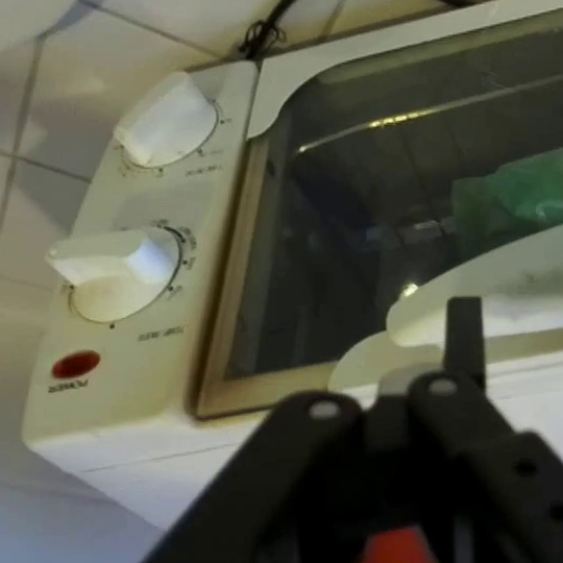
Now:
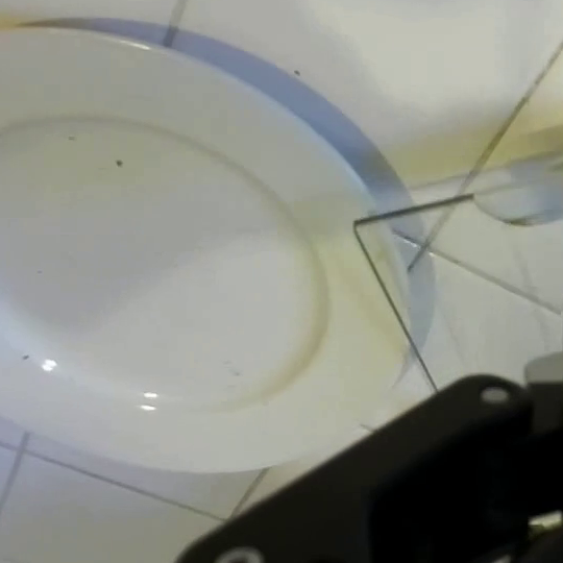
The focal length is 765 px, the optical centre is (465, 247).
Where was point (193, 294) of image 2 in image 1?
out of view
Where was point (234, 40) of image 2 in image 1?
out of view
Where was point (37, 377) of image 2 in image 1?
out of view
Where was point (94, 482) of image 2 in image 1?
out of view
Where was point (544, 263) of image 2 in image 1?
out of view
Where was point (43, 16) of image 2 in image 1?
out of view
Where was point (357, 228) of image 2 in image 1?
out of view
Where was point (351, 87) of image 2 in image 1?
out of view
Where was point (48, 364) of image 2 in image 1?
out of view
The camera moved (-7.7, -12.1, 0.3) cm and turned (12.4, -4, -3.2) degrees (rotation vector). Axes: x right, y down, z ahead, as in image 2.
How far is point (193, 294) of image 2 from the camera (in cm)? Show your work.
Same point in image 1: out of view, so can't triangulate
Estimated depth ~ 30.5 cm
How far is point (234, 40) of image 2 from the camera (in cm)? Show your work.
Same point in image 1: out of view, so can't triangulate
Estimated depth ~ 25.2 cm
